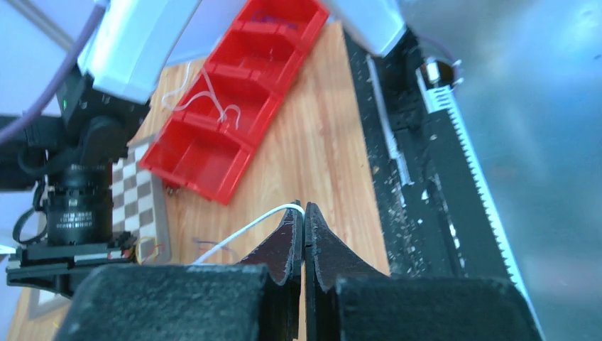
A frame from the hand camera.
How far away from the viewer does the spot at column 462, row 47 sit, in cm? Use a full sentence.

The spot at column 462, row 47 is at a depth of 59cm.

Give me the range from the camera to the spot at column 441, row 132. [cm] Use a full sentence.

Looking through the camera, the spot at column 441, row 132 is about 52cm away.

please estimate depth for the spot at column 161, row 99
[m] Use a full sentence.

The distance between the lens and the spot at column 161, row 99 is 0.74m.

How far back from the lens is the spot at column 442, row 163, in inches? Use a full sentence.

Along the camera's viewing axis, the spot at column 442, row 163 is 20in out.

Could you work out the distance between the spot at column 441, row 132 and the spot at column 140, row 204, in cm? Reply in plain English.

Straight-line distance, the spot at column 441, row 132 to the spot at column 140, row 204: 57cm.

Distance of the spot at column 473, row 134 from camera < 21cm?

No

